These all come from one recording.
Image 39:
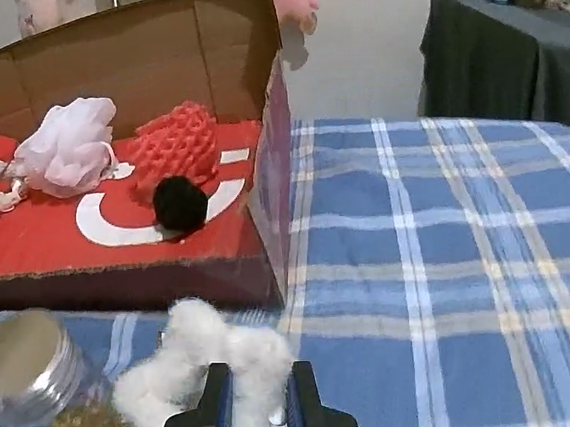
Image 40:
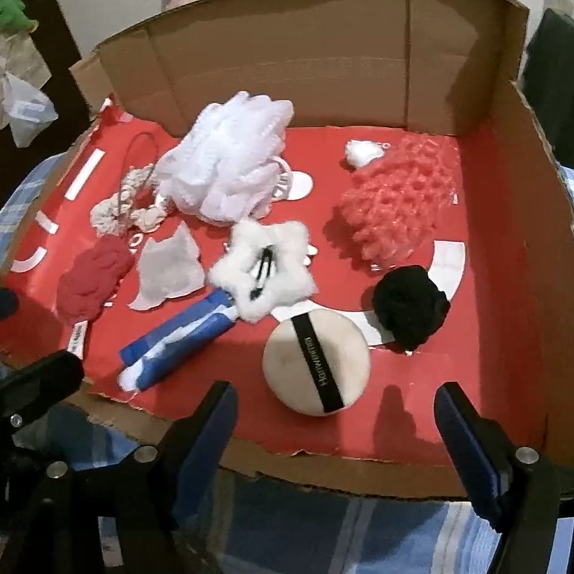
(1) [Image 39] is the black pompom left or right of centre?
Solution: left
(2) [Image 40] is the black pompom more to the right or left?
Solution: right
